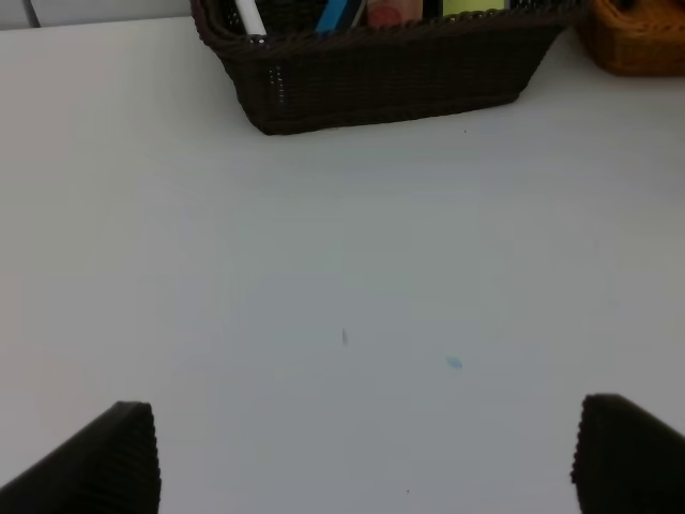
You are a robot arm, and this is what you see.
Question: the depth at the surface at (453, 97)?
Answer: Approximately 60.2 centimetres

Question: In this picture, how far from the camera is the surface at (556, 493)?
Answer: Approximately 39.3 centimetres

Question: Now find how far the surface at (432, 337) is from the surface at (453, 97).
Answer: Approximately 25.0 centimetres

